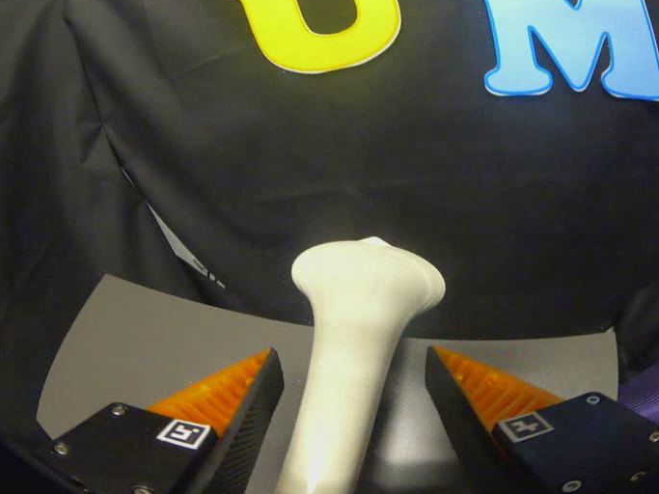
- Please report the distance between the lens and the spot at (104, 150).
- 63.8 centimeters or so.
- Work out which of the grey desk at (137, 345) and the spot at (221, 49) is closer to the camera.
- The grey desk at (137, 345) is the nearer one.
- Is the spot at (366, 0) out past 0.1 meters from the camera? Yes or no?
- Yes.
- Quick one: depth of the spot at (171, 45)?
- 46.7 centimeters or so.
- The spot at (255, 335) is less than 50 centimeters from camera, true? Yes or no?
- Yes.
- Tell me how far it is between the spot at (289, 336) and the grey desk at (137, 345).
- approx 17.5 centimeters
